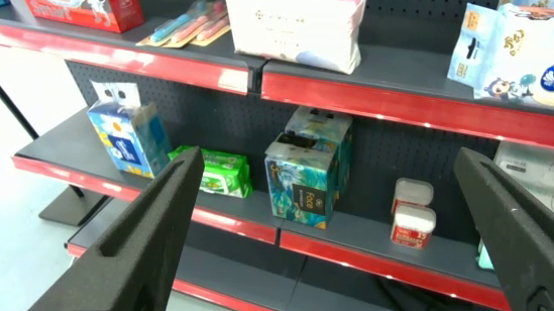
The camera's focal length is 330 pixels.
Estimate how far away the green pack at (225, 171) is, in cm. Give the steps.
Actual size ≈ 9.5 cm
Endpoints: (222, 193), (229, 153)
Apparent size = √((229 - 222)² + (193 - 153)²) = 41 px
Distance = focal length × actual size / apparent size = 330 × 9.5 / 41 = 76.5 cm
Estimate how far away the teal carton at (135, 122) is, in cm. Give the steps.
Actual size ≈ 15.2 cm
Endpoints: (101, 141), (156, 111)
Apparent size = √((156 - 101)² + (141 - 111)²) = 63 px
Distance = focal length × actual size / apparent size = 330 × 15.2 / 63 = 79.6 cm
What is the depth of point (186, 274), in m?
0.998
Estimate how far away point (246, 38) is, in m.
0.502
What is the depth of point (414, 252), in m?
0.708
